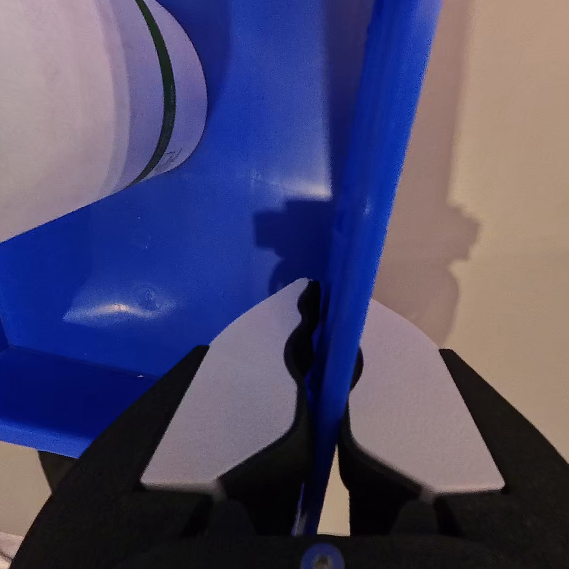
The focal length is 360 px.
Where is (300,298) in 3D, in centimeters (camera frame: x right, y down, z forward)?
(0.6, 0.5, 11.4)

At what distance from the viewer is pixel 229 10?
139 mm

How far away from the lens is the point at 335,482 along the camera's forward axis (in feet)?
0.753

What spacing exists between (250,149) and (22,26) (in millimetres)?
90

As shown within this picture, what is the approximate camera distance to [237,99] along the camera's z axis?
0.490ft

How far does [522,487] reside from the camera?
55 millimetres

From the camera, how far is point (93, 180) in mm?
101

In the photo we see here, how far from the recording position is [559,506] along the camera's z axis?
0.170 feet

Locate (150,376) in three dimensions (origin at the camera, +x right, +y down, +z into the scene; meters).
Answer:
(-0.077, 0.056, 0.217)

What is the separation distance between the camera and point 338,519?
0.243m

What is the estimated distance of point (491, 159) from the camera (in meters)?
0.138

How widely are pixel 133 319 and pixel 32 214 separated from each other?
0.397ft

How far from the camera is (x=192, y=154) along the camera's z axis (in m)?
0.162

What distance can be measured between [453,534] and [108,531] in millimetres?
54

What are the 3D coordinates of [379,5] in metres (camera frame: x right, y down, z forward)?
(0.024, -0.067, 0.092)
